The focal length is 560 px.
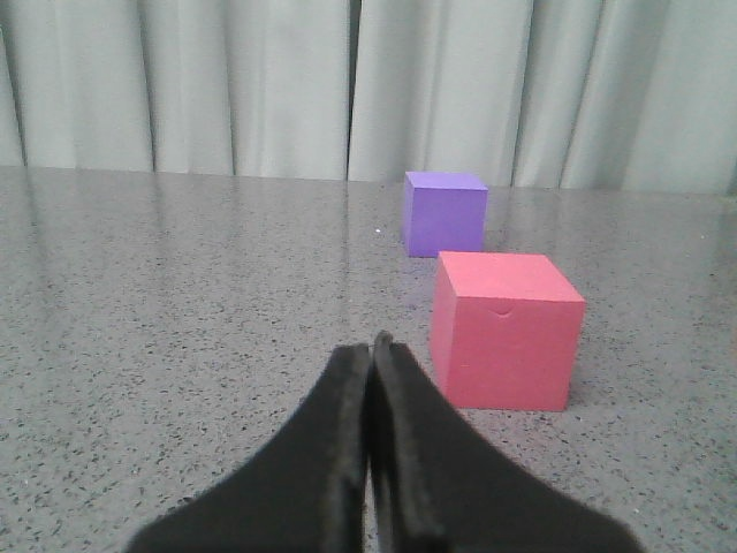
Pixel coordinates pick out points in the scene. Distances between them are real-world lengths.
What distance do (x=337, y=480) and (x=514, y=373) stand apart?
216 mm

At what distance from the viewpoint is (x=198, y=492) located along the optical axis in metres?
0.22

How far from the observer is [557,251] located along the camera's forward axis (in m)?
0.50

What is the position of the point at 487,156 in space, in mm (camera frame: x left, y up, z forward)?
(-149, 119, 711)

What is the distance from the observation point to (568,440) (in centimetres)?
25.8

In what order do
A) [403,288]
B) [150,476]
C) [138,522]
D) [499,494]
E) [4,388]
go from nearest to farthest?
[499,494]
[138,522]
[150,476]
[4,388]
[403,288]

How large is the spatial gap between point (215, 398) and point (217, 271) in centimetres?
16.4

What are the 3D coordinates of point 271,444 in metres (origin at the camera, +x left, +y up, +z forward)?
(0.014, -0.027, 0.078)

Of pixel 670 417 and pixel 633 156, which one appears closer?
pixel 670 417

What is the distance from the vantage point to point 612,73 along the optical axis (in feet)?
2.24

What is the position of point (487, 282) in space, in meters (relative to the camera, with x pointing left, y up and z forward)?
(-0.057, -0.015, 0.272)

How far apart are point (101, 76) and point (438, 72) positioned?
15.45 inches

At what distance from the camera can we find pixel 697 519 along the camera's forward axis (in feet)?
0.71

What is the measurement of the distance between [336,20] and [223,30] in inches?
5.14

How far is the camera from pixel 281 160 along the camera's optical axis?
2.332ft

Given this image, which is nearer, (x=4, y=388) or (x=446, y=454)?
(x=446, y=454)

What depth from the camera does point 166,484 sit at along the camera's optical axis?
22.1cm

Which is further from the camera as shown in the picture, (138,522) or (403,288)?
(403,288)

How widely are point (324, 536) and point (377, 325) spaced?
29.6 cm

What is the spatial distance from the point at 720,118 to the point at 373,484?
77.8cm

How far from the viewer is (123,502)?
212 millimetres

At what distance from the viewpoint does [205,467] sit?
0.23 meters

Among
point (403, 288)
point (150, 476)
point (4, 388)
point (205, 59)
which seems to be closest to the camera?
point (150, 476)
